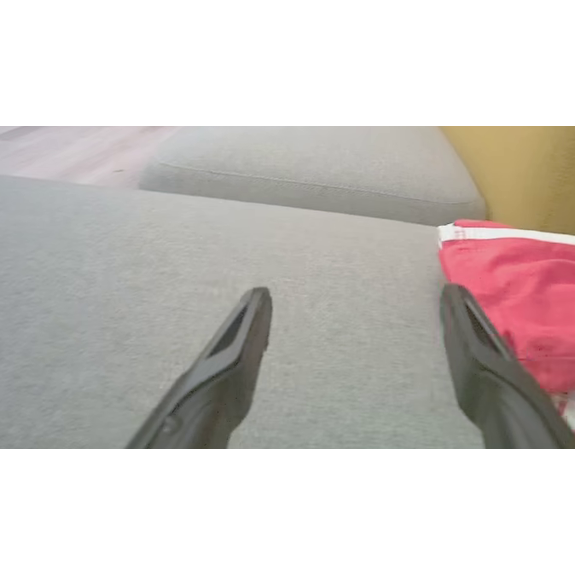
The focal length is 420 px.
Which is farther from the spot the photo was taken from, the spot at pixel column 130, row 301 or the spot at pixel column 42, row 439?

spot at pixel column 130, row 301

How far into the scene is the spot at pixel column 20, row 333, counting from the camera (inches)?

10.2

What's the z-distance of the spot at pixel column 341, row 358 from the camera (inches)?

9.9

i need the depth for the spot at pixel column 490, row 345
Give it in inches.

3.4

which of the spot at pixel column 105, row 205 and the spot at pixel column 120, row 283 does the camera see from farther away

spot at pixel column 105, row 205

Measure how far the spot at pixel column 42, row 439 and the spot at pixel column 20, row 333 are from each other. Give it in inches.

3.0

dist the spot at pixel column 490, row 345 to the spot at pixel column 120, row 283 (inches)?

10.3

